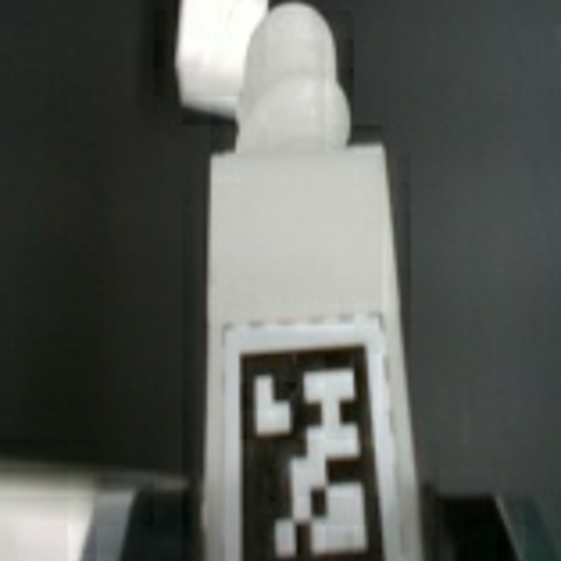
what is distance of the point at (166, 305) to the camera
Approximately 236mm.
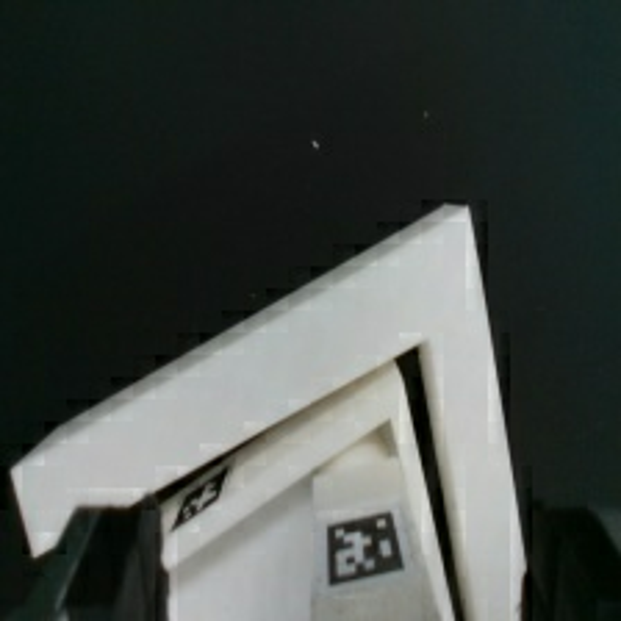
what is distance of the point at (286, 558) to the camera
Approximately 164mm.
